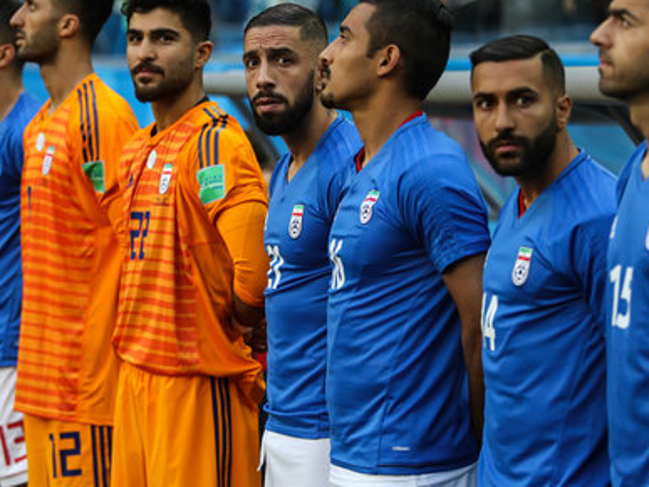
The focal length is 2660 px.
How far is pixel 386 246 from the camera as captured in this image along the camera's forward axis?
6.59m

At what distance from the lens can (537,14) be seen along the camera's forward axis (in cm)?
1215

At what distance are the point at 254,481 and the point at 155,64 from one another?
1345mm

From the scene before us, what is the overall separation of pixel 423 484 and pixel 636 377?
1.34 m

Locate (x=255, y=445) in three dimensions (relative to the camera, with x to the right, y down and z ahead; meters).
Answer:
(-0.21, 0.63, 8.24)

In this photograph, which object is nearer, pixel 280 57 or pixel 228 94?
pixel 280 57

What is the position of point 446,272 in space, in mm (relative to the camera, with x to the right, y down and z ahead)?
(294, 71, 6405)

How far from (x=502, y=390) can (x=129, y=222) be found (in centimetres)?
263

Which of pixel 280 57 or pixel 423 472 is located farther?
pixel 280 57

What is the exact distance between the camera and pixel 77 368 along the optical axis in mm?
8828

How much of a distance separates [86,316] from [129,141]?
1.98 feet

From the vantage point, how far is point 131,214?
837cm

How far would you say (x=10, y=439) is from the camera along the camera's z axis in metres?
9.58

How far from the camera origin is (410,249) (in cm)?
662

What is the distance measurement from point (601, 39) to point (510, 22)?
697cm

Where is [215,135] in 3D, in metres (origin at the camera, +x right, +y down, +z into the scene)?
(-0.33, -0.33, 8.11)

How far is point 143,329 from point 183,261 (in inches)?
9.9

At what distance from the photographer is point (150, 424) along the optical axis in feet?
26.4

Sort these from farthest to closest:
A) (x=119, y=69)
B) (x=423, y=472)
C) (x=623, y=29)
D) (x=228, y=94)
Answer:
(x=119, y=69), (x=228, y=94), (x=423, y=472), (x=623, y=29)

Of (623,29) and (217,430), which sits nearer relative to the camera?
(623,29)

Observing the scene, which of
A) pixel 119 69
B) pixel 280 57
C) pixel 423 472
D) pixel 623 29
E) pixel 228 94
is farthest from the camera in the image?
pixel 119 69

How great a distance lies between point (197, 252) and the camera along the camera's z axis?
8.12m

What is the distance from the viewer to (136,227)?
27.3 ft
